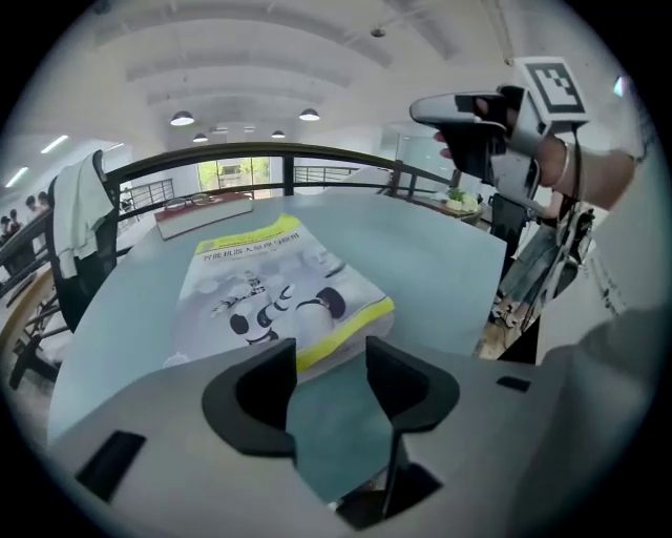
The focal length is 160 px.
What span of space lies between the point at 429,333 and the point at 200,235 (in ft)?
1.518

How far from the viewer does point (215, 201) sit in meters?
0.379

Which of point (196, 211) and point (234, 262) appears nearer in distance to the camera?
point (234, 262)

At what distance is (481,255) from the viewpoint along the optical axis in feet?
1.099

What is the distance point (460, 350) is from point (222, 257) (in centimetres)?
32.5

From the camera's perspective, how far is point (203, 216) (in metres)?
0.338

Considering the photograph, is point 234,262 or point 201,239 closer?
point 234,262

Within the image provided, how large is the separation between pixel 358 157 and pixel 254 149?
2.284 feet

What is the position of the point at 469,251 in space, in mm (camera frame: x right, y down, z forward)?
(361, -36, 347)

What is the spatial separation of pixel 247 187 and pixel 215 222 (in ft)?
1.706

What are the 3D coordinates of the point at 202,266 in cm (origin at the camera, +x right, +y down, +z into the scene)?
(-18.8, 0.2, 18.6)

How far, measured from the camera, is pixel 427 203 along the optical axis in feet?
3.974

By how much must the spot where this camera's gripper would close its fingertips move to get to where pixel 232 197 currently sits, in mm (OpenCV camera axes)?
(-328, -267, 314)

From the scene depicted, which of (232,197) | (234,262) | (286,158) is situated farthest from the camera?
(286,158)

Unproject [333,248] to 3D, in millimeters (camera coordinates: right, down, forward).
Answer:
(-2, -30, 285)

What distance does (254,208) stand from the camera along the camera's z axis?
48.9 cm

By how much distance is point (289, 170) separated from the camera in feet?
2.685

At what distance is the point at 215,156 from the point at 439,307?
0.987 m

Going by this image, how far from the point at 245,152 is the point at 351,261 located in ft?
2.700

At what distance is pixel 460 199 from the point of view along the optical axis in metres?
1.110

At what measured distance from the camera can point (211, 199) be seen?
38.7cm

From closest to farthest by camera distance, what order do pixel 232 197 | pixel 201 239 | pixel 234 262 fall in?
pixel 234 262 < pixel 201 239 < pixel 232 197

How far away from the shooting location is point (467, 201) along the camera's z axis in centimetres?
112.9

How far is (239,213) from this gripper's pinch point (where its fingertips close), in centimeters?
48.0
